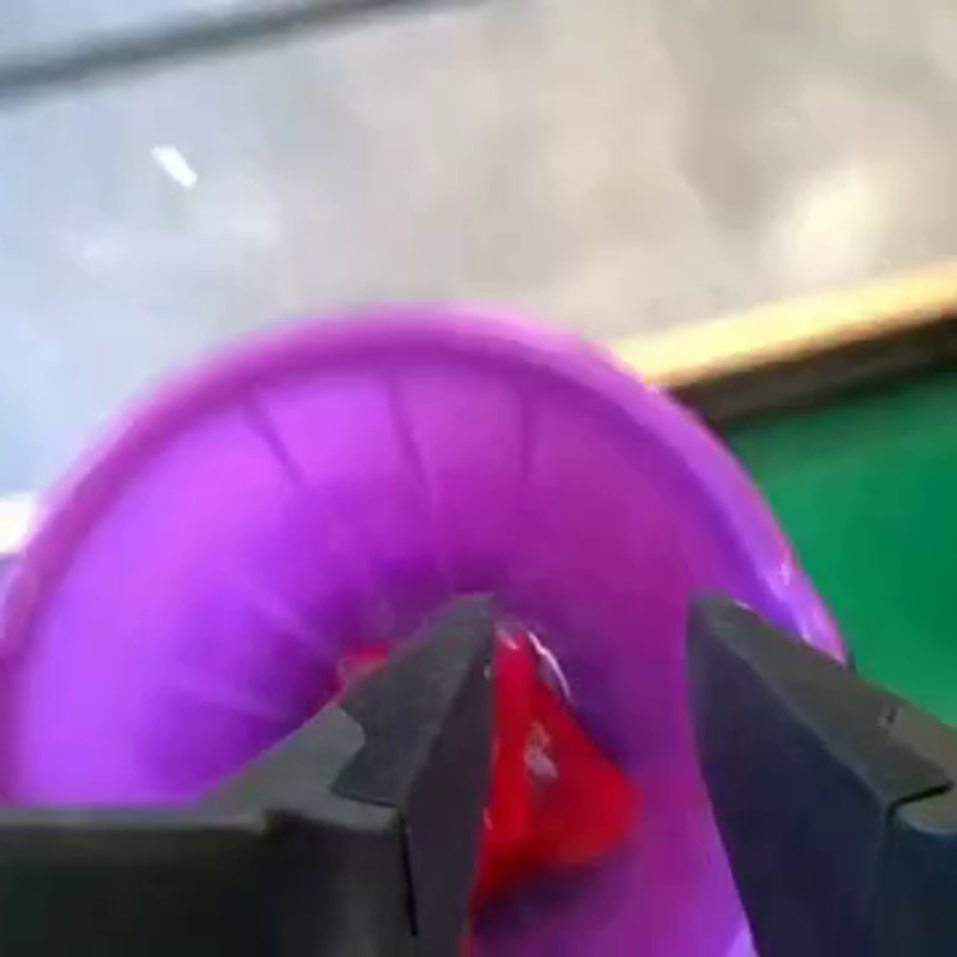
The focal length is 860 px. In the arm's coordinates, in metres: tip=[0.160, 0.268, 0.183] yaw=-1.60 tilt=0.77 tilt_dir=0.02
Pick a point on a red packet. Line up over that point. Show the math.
Red packet: pixel (543, 772)
Going straight down, the gripper lands at: (580, 764)
Gap right in the picture ≈ -0.010 m
Gap up in the picture ≈ -0.001 m
Picture right, in the arm's axes = (cos(yaw), sin(yaw)) = (cos(-1.60), sin(-1.60)) = (-0.029, -1.000)
Picture up, in the arm's axes = (-sin(yaw), cos(yaw)) = (1.000, -0.029)
Move = gap right × picture right + gap up × picture up = -0.010 × (-0.029, -1.000) + (-0.001) × (1.000, -0.029) = (-0.001, 0.010) m
Target = tip + move = (0.160, 0.268) + (-0.001, 0.010) = (0.159, 0.278) m
Length of the move = √((-0.001)² + 0.010²) = 0.010 m
Lined up to begin with (within 0.02 m)? 0.010 < 0.02, so yes
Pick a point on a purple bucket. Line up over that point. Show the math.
Purple bucket: pixel (330, 532)
Going straight down, the gripper lands at: (580, 764)
Gap right in the picture ≈ -0.070 m
Gap up in the picture ≈ 0.061 m
Picture right, in the arm's axes = (cos(yaw), sin(yaw)) = (cos(-1.60), sin(-1.60)) = (-0.029, -1.000)
Picture up, in the arm's axes = (-sin(yaw), cos(yaw)) = (1.000, -0.029)
Move = gap right × picture right + gap up × picture up = -0.070 × (-0.029, -1.000) + 0.061 × (1.000, -0.029) = (0.063, 0.068) m
Target = tip + move = (0.160, 0.268) + (0.063, 0.068) = (0.223, 0.336) m
Length of the move = √(0.063² + 0.068²) = 0.093 m
Lined up to begin with (within 0.02 m)? 0.093 ≥ 0.02, so no
